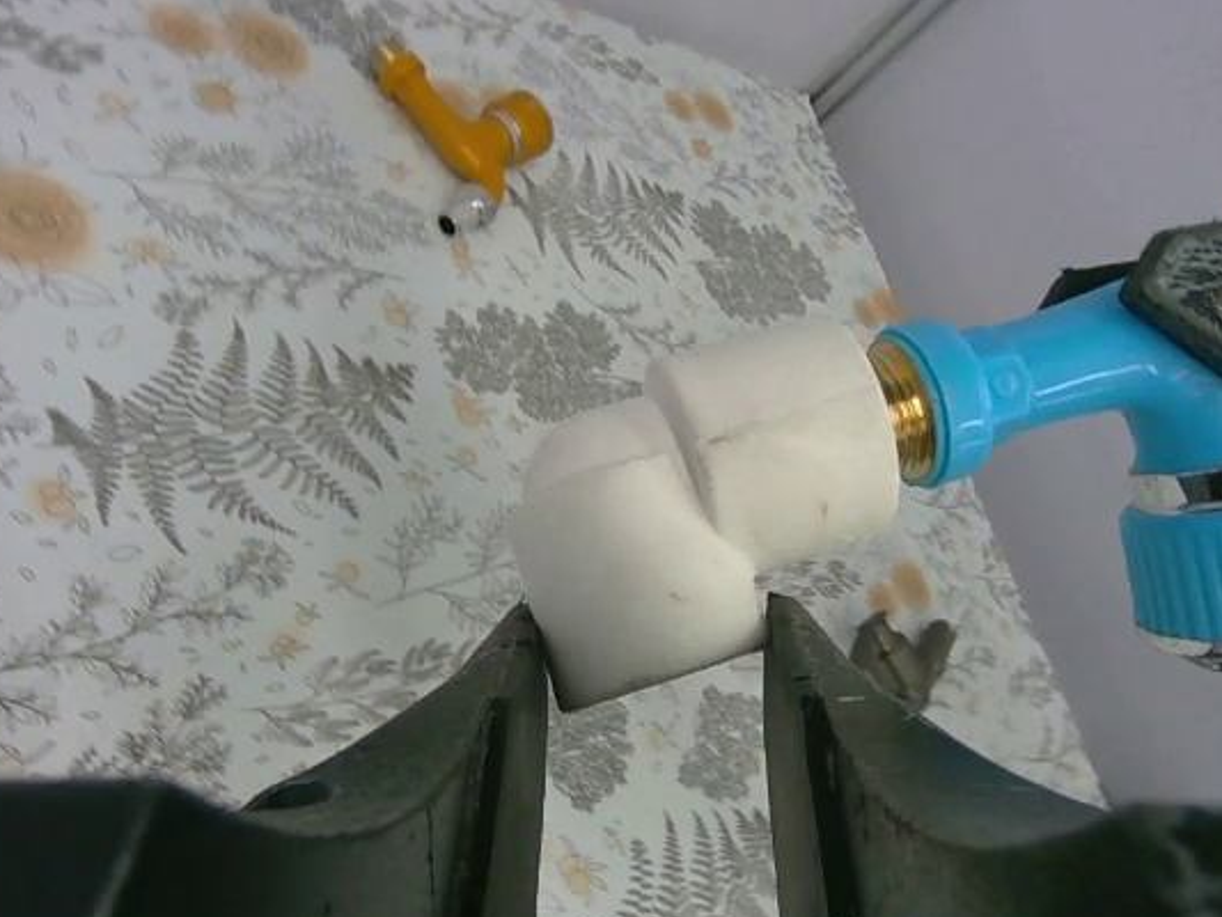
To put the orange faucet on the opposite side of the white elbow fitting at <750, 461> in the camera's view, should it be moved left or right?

right

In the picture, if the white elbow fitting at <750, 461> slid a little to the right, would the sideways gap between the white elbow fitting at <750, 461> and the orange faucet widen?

yes

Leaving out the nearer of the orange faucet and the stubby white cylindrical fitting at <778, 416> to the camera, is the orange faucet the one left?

yes

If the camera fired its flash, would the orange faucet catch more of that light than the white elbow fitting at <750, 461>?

no

